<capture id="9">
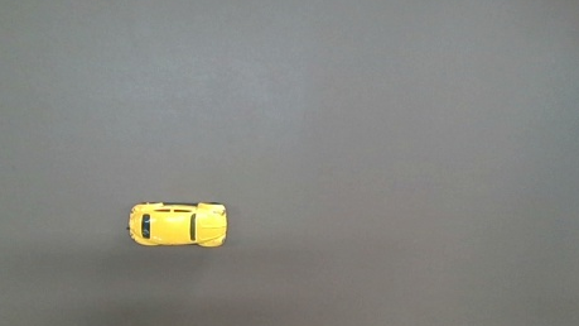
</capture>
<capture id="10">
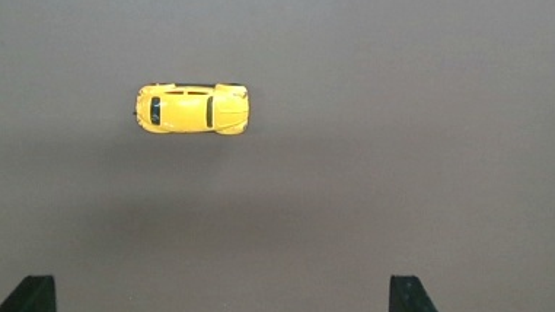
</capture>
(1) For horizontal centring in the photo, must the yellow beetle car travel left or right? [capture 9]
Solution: right
